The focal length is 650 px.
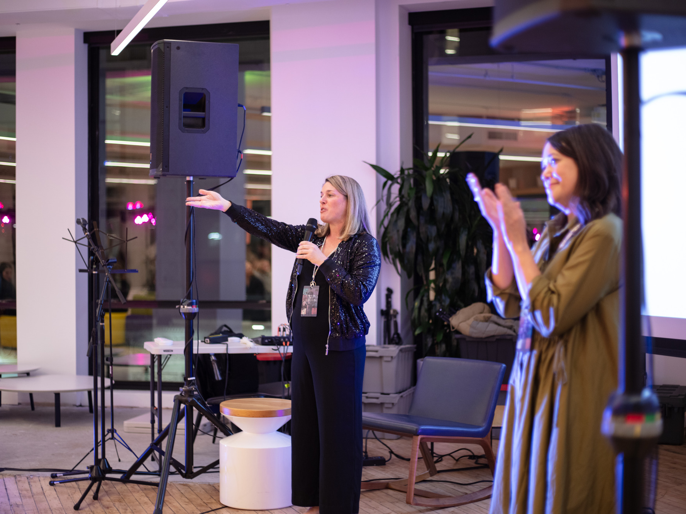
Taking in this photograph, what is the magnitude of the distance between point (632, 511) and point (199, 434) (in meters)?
4.34

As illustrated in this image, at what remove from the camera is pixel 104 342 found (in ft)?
10.9

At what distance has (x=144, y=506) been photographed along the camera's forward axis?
3.21 meters

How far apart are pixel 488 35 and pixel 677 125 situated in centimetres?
303

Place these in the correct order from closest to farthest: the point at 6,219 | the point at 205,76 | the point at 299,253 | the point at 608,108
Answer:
the point at 299,253
the point at 205,76
the point at 608,108
the point at 6,219

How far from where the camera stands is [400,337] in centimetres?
519

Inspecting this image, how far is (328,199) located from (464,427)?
138 cm

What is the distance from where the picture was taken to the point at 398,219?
4.95 metres

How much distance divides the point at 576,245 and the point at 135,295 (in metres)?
5.23

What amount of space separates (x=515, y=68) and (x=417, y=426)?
11.9ft

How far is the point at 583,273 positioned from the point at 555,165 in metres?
0.27

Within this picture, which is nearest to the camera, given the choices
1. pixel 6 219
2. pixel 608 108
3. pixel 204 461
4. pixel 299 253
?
pixel 299 253

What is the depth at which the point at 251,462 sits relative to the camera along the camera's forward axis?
10.4ft

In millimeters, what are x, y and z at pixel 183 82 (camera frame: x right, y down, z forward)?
(-762, -833, 3092)

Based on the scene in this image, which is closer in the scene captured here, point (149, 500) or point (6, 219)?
point (149, 500)

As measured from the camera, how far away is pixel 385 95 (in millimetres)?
5361

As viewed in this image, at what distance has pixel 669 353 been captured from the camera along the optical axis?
299cm

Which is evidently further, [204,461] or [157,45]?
[204,461]

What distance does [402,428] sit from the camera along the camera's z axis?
3276mm

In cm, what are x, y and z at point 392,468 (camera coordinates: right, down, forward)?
(30, 130, 400)

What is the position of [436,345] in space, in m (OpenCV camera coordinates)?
(0.73, 0.69, 5.06)

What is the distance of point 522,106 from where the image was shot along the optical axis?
18.4 feet

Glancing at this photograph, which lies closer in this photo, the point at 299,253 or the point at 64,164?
the point at 299,253
